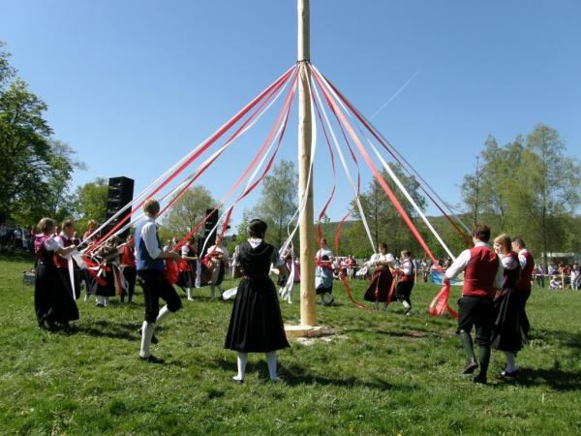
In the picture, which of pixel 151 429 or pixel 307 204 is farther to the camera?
pixel 307 204

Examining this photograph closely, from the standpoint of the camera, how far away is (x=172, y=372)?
5113 mm

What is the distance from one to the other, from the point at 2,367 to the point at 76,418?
179 cm

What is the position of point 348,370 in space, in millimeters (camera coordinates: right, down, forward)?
(647, 1712, 5406)

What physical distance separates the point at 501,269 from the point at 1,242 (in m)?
33.1

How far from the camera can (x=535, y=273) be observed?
28031mm

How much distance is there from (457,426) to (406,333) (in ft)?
10.9

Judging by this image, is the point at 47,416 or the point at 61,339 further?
the point at 61,339

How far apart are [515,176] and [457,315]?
37.7 metres

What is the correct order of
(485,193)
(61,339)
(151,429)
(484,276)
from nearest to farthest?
(151,429), (484,276), (61,339), (485,193)

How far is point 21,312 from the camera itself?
827cm

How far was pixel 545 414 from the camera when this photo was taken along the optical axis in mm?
4340

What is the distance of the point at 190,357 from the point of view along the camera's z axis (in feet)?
18.5

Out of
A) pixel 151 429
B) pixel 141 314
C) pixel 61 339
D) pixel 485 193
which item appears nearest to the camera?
pixel 151 429

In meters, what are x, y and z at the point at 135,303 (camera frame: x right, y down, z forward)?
(-3.29, 1.82, 10.21)

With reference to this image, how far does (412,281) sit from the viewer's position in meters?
10.4

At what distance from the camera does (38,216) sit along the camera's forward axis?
35.0m

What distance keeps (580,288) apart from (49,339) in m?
25.7

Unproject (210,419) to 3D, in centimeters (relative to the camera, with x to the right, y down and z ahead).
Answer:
(-68, 171, 409)

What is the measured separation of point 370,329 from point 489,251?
2.79m

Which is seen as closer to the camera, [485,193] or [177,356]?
[177,356]

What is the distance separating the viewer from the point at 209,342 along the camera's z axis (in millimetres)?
6426

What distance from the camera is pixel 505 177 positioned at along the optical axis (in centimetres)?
3941
